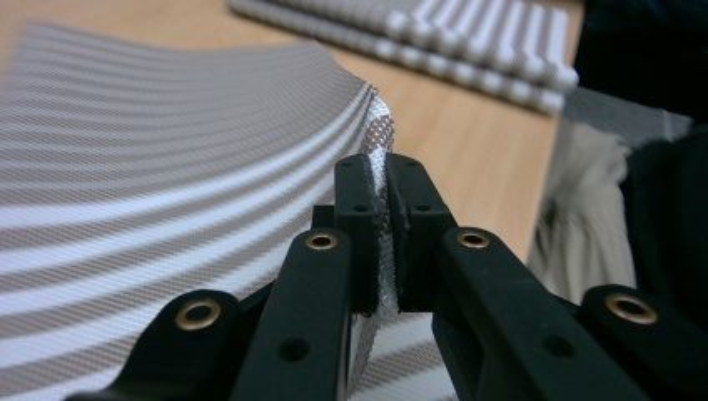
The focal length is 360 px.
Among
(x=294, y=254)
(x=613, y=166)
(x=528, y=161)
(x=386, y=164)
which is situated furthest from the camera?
(x=613, y=166)

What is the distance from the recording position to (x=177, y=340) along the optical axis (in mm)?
55

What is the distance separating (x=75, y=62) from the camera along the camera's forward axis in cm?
25.6

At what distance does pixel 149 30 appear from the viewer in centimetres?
29.5

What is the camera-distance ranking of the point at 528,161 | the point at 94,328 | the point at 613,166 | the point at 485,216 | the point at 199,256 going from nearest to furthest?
the point at 94,328
the point at 199,256
the point at 485,216
the point at 528,161
the point at 613,166

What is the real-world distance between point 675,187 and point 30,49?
0.508m

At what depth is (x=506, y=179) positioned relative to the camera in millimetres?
234

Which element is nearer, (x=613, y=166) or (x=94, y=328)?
(x=94, y=328)

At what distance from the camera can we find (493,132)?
0.264m

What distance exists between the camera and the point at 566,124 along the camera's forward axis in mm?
397

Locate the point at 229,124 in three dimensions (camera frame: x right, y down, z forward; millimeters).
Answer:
(-80, -49, 236)

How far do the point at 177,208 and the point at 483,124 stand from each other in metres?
0.215

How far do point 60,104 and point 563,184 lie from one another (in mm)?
413

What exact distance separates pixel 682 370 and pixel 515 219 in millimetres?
173

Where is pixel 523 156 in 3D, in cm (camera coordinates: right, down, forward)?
(12.0, -3.0, 25.2)

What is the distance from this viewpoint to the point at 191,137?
22.3cm

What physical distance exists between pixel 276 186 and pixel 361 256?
5.16 inches

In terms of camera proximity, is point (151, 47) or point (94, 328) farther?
point (151, 47)

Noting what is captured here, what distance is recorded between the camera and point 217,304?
0.062 metres

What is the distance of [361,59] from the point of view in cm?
30.8

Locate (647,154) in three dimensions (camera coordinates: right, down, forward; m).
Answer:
(0.290, -0.044, 0.353)

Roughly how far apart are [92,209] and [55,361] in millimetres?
74

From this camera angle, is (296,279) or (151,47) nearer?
(296,279)
